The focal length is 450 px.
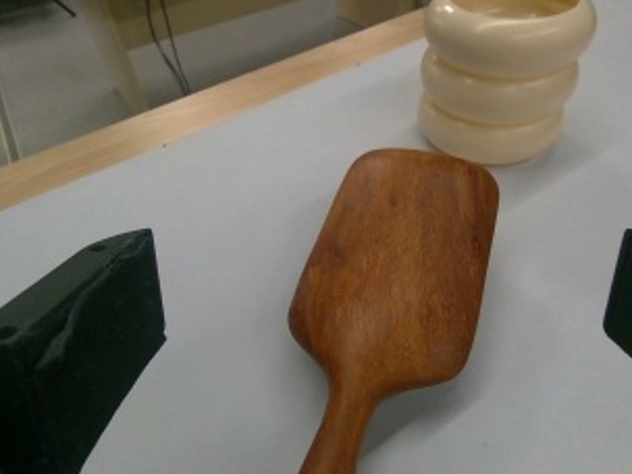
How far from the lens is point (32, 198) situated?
1.113 ft

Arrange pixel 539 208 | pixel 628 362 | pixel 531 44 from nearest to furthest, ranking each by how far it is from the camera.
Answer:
pixel 628 362, pixel 531 44, pixel 539 208

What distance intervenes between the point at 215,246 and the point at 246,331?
0.07 metres

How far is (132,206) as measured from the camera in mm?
323

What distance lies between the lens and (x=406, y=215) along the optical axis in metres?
0.22

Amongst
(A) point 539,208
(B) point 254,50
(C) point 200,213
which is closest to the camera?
(A) point 539,208

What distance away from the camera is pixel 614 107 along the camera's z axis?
1.162 ft

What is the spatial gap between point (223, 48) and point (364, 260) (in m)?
2.10

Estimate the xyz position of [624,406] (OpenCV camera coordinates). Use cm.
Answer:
(13.8, 7.6, 19.4)

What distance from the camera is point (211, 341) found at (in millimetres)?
240

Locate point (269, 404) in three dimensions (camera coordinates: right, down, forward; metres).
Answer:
(-0.022, 0.079, 0.213)

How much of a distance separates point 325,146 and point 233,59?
183.2 centimetres

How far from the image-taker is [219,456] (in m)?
0.20

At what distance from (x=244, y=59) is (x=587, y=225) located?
1945 millimetres

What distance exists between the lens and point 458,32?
26.2cm

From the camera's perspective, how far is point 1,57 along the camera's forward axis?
2.41 metres

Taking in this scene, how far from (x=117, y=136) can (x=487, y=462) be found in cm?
39.7

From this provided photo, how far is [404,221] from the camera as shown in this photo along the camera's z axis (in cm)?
21.8

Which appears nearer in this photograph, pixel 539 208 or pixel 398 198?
pixel 398 198

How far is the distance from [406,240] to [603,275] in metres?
0.12

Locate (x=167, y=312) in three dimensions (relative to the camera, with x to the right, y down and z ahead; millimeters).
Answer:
(-83, 42, 256)

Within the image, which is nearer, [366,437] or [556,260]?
[366,437]

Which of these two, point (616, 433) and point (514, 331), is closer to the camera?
point (616, 433)
